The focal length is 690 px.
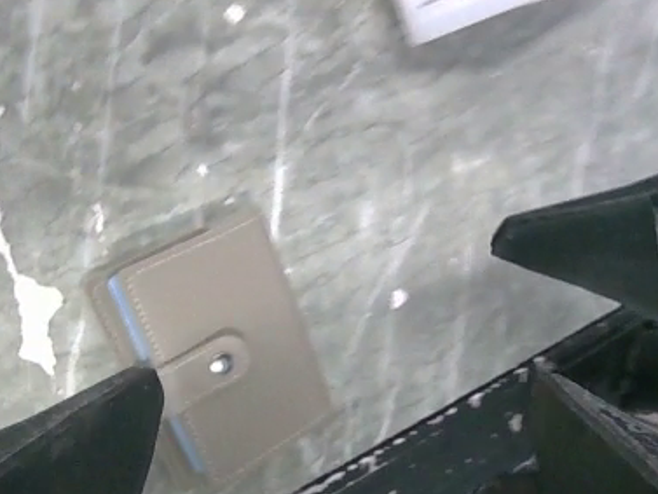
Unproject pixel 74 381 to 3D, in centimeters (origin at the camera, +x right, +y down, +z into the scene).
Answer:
(-10.2, 5.4, 27.6)

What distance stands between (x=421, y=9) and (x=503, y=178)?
0.118 meters

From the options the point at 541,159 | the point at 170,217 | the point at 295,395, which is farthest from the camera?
the point at 541,159

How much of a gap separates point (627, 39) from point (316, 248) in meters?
0.278

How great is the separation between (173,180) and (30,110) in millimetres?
59

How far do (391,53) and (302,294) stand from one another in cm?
12.9

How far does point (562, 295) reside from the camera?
1.434 feet

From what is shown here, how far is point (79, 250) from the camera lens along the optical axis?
275mm

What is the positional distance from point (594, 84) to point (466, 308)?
0.573ft

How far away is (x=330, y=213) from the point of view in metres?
0.336

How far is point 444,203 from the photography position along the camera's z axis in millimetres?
376

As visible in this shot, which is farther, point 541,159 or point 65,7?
point 541,159

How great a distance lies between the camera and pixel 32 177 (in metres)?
0.265

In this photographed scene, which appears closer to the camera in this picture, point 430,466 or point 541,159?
point 430,466

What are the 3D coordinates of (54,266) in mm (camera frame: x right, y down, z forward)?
(-105, 8, 270)

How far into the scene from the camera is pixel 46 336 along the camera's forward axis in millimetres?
269

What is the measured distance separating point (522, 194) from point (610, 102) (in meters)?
0.103

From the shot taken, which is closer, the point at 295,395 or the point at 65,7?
the point at 65,7

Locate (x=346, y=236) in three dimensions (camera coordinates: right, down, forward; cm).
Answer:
(0.9, -0.5, 34.2)

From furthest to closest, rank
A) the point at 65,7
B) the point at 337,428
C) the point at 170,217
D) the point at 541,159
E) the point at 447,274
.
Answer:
the point at 541,159 → the point at 447,274 → the point at 337,428 → the point at 170,217 → the point at 65,7

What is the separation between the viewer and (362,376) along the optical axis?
0.353 m

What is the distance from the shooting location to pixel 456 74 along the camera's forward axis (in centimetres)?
37.4

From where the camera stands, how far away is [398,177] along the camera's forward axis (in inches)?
14.09
